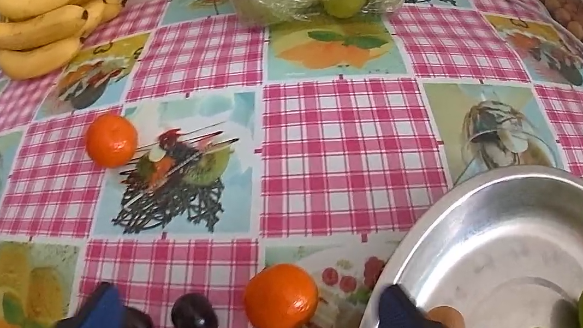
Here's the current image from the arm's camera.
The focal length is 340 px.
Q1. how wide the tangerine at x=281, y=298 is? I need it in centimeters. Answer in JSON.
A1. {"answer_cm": 3.6}

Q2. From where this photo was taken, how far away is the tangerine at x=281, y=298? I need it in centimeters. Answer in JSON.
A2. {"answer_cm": 14.6}

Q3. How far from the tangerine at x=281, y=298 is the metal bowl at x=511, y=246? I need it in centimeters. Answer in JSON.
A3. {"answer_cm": 14.8}

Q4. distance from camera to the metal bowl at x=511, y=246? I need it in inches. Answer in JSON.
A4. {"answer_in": 6.1}

